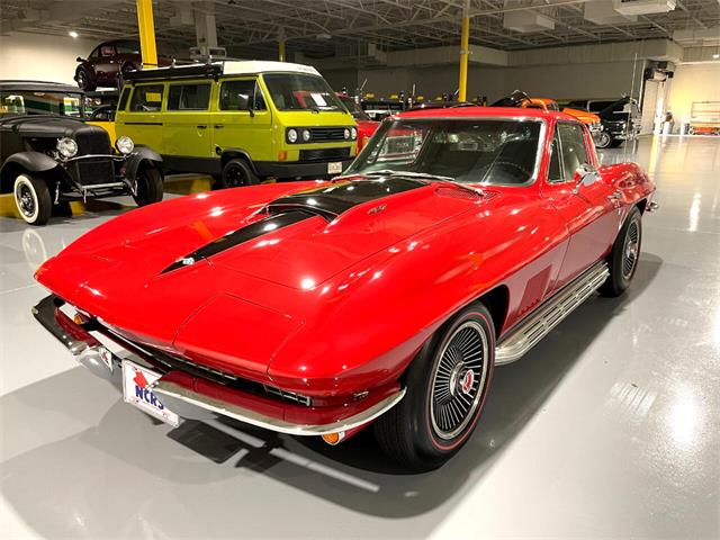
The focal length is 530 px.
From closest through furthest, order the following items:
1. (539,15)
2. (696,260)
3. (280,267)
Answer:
(280,267), (696,260), (539,15)

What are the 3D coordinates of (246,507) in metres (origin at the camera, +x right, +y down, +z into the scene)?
(-0.38, 0.80, 1.79)

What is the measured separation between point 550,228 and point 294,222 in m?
1.22

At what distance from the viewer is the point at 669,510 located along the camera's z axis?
1.81m

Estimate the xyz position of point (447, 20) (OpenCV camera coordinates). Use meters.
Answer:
(3.37, -9.63, 20.53)

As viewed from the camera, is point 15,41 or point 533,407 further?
point 15,41

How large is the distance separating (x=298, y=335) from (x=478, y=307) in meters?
0.79

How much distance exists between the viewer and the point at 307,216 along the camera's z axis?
239 cm

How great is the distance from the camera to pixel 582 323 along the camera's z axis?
135 inches

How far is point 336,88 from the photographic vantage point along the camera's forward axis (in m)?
32.9

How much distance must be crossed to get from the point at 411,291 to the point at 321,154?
6074 mm

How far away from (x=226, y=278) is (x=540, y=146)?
1.96m

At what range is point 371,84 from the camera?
32.2m

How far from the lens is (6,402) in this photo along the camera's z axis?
7.96 feet

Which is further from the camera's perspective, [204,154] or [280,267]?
[204,154]

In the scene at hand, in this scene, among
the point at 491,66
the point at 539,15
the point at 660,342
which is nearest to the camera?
the point at 660,342

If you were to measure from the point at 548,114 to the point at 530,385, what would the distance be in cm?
160

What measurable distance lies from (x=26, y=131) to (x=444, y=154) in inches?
225

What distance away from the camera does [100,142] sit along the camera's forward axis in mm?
6605

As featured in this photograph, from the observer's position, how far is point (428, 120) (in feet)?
10.8

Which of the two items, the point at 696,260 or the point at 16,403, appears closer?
the point at 16,403

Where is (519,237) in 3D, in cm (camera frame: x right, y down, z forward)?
(69, -14, 230)

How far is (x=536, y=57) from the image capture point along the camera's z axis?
28859 millimetres
